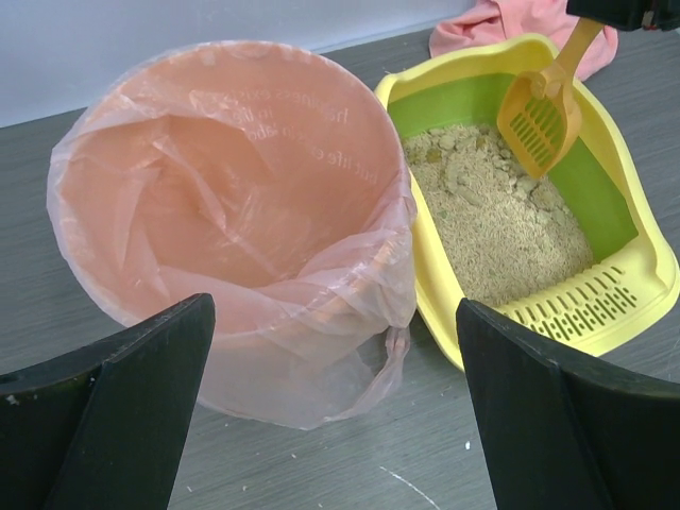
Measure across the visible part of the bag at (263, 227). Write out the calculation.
Real span ≈ 35.5 cm
Endpoints: (119, 83), (402, 366)
Apparent span = √((402 - 119)² + (366 - 83)²) = 400 px
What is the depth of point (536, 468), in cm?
9.0
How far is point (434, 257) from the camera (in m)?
0.39
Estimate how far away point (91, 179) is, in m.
0.29
